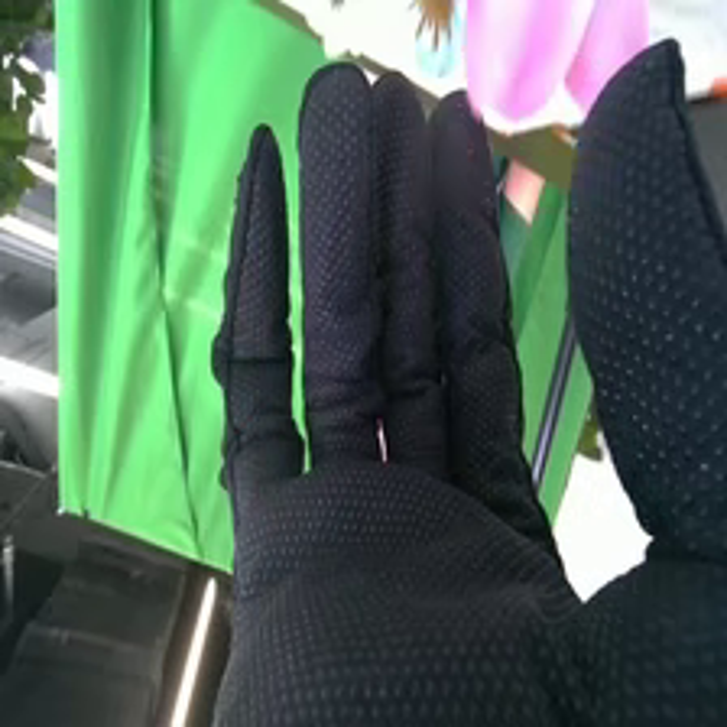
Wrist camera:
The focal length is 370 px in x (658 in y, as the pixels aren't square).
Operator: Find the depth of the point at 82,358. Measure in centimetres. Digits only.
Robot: 122
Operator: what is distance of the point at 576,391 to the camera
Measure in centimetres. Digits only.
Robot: 142
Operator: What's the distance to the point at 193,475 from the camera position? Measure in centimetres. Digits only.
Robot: 137
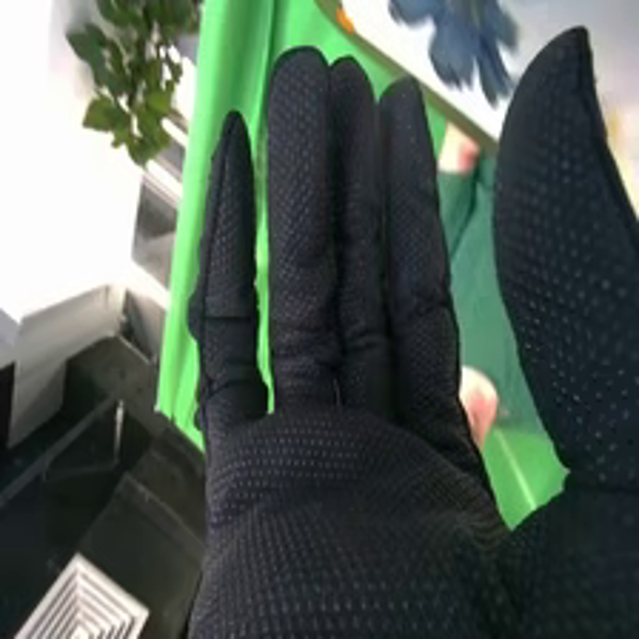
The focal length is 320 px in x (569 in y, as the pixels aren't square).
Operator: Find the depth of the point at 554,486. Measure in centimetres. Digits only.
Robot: 116
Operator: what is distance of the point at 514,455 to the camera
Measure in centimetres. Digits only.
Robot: 119
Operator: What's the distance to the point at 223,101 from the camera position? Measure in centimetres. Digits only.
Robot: 120
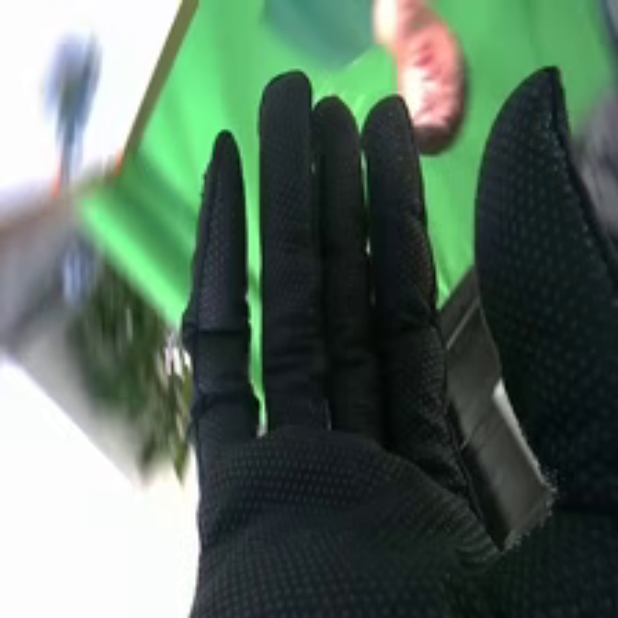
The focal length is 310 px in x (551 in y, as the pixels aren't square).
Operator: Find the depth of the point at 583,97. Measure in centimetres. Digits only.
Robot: 126
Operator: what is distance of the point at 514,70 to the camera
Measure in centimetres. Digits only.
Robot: 124
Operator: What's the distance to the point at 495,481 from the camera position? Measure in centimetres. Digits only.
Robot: 233
